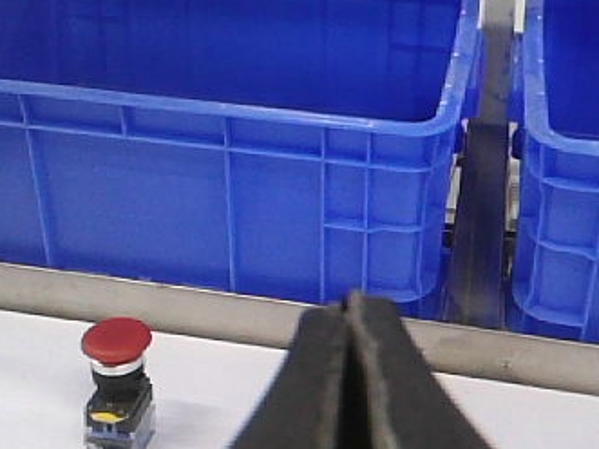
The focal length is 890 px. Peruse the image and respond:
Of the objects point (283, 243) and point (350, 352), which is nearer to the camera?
point (350, 352)

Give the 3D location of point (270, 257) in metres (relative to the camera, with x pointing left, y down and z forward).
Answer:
(0.020, 0.023, 0.616)

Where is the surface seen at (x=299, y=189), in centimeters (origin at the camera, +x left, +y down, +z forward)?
(0.0, -2.3, 57.6)

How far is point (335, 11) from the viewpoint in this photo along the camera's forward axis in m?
0.817

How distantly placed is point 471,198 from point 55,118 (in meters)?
0.332

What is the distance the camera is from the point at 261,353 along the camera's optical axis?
0.630m

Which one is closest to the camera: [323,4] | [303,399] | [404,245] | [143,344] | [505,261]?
[303,399]

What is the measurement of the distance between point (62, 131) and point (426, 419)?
0.537 m

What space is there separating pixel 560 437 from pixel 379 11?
41.9 cm

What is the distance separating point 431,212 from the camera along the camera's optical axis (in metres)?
0.578

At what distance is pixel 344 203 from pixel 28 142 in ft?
0.711

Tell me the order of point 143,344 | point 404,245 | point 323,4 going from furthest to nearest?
1. point 323,4
2. point 404,245
3. point 143,344

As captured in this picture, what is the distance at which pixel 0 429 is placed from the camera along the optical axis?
1.832 feet

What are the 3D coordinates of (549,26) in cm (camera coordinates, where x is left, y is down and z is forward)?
(-22.3, -17.6, 77.5)

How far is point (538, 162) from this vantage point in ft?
1.743

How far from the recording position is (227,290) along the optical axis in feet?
2.106

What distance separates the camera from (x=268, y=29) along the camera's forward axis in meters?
0.842

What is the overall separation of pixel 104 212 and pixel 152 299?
71 millimetres

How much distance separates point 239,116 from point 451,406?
0.472m

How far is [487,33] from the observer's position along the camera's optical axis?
3.422ft

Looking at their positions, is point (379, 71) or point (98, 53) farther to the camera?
point (98, 53)

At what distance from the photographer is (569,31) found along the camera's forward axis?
0.775 meters

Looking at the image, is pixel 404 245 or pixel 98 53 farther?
pixel 98 53
